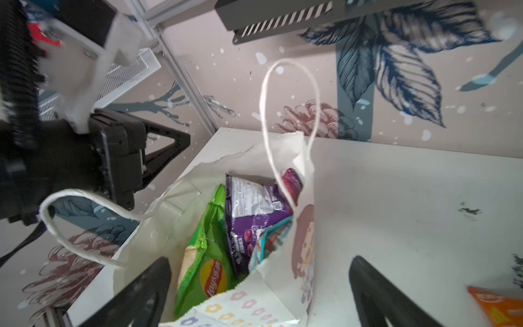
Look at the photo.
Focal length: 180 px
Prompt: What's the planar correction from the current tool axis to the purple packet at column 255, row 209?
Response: Aligning the claw with the purple packet at column 255, row 209 in gripper coordinates takes 0.006 metres to the left and 0.089 metres down.

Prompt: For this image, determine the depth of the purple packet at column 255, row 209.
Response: About 0.263 metres.

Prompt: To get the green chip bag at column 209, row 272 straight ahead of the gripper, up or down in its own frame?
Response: For pointing at the green chip bag at column 209, row 272, the required vertical shift in the gripper's frame is down.

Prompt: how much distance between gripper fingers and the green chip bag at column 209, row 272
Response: 0.154 metres away.

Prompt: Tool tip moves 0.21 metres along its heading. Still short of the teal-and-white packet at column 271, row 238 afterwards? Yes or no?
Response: no

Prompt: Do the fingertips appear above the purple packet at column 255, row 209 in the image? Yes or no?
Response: No.

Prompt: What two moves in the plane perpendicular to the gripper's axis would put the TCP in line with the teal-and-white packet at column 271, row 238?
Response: In the gripper frame, pointing the fingers straight at the teal-and-white packet at column 271, row 238 calls for a shift of 0.015 metres to the right and 0.085 metres down.

